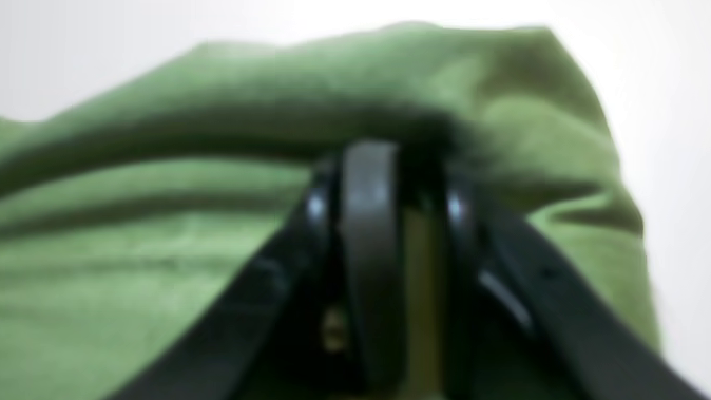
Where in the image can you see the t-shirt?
(52, 252)

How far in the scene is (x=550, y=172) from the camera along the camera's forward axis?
114 mm

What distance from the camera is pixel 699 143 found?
0.118m

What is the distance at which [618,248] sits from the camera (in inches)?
4.46

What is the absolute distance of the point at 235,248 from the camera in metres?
0.140

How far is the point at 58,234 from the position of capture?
0.158m

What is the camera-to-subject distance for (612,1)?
134mm

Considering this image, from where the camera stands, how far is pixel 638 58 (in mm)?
128

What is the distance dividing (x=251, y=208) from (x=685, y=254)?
0.320ft

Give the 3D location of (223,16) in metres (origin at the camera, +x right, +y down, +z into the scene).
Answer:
(-0.037, -0.052, 0.172)

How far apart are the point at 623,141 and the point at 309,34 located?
0.283ft

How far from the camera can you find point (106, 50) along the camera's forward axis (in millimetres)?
184

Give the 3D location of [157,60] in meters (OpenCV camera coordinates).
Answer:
(-0.056, -0.040, 0.176)
